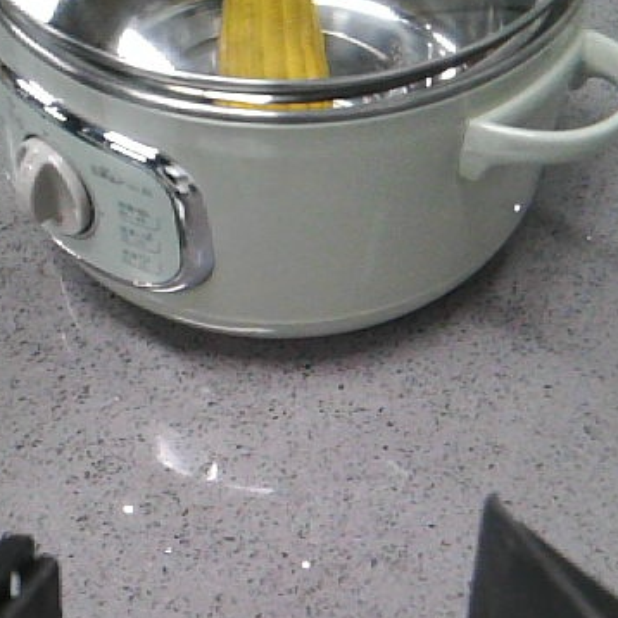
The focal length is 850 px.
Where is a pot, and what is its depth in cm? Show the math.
Pixel: (240, 206)
Edges: (7, 150), (598, 150)
Size in the image = 598 − 7 = 591 px
Real size ≈ 21.6 cm
Distance = focal length × real size ÷ size in the image = 850 × 21.6 ÷ 591 = 31.1 cm
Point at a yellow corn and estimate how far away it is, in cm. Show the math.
Pixel: (271, 37)
Edges: (221, 21), (318, 21)
Size in the image = 318 − 221 = 97 px
Real size ≈ 4.3 cm
Distance = focal length × real size ÷ size in the image = 850 × 4.3 ÷ 97 = 37.7 cm
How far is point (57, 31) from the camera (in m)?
0.291
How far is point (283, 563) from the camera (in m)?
0.323
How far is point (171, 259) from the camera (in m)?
0.312
